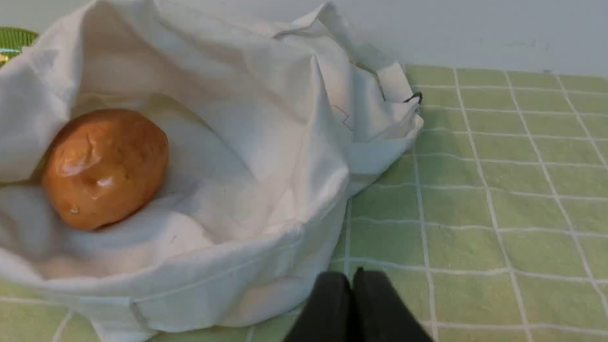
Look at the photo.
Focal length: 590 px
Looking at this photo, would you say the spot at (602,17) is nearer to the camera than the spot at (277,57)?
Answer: no
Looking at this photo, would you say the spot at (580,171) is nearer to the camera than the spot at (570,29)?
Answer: yes
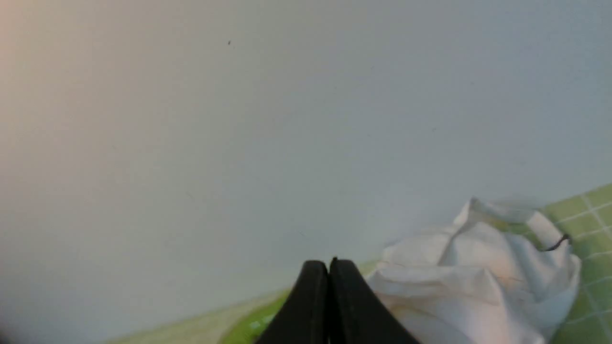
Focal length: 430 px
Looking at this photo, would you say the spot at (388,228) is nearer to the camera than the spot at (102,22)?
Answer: no
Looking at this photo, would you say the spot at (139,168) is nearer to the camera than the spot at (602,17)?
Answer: no
